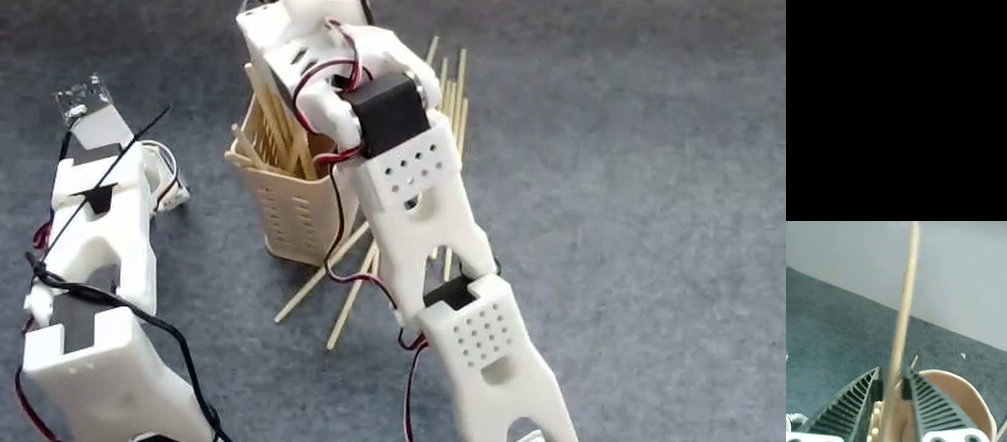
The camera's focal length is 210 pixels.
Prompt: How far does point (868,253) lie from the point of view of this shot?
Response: 423 millimeters

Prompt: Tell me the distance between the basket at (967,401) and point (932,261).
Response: 262 millimeters

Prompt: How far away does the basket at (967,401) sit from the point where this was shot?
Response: 169 millimeters

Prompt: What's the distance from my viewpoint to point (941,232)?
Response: 319 millimeters

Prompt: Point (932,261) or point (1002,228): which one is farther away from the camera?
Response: Point (932,261)

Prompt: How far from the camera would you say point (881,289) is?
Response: 475 millimeters

